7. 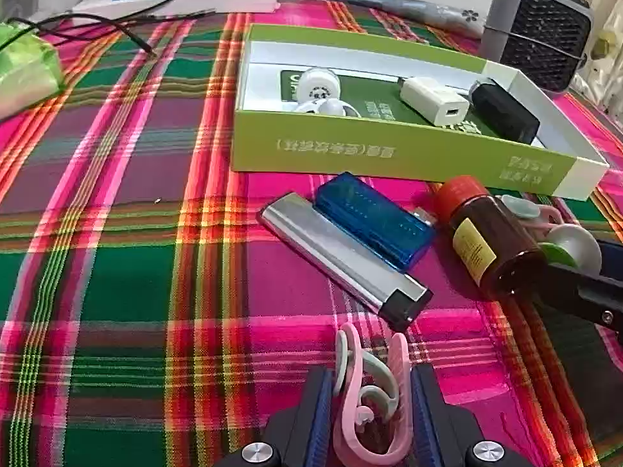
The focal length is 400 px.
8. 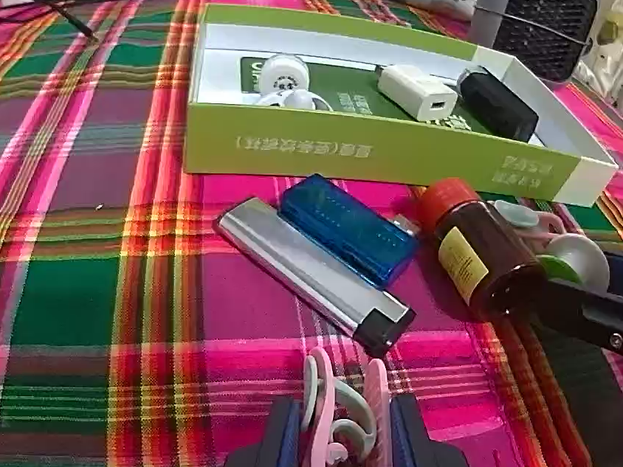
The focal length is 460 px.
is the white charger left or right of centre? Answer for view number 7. Right.
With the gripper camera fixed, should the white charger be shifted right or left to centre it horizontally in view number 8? Left.
